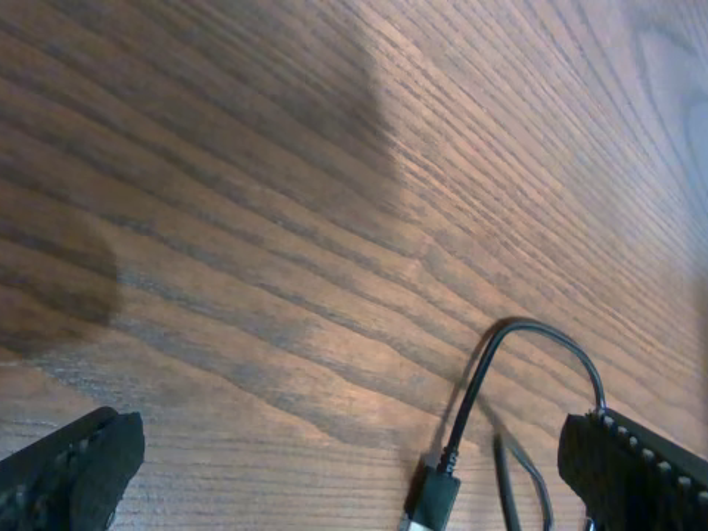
Query: How much distance lies between point column 413, row 432 and point column 59, row 407, point to point? Use centimeters.
Result: 12.4 centimeters
Query: Which object has the greater depth, point column 59, row 407 or point column 413, row 432?
Result: Point column 413, row 432
Query: For the log: distance between point column 133, row 174 and point column 617, row 484? Use centimeters.
Result: 12.2 centimeters
Query: What distance separates point column 337, row 471 from point column 191, row 162? Use centimeters.
Result: 11.3 centimeters
